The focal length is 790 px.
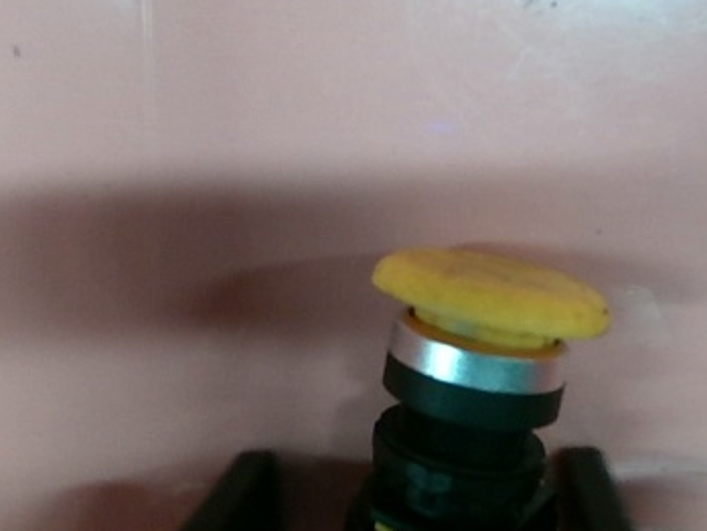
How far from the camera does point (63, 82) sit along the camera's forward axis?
5.96 inches

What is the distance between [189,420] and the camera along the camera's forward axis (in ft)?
0.526

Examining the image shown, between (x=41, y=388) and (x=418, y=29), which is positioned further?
(x=41, y=388)

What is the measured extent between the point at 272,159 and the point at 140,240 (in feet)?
0.097

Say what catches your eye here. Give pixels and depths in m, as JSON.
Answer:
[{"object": "pink tray", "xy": [489, 43], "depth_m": 0.138}, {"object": "button", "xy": [473, 418], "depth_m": 0.118}]

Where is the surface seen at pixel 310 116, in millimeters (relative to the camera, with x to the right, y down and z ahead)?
(-7, -28, 146)

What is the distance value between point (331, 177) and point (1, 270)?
0.066 meters

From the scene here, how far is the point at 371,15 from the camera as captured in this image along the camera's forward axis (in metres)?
0.141

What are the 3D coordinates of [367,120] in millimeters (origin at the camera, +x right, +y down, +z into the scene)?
(3, -27, 144)

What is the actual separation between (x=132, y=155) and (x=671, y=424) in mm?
114

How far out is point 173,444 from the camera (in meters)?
0.162

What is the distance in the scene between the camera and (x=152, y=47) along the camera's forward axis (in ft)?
0.484

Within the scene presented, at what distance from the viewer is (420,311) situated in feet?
0.411

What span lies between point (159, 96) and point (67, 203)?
1.06 inches

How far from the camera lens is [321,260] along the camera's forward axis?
5.93 inches

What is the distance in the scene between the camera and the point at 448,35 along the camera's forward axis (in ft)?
0.457
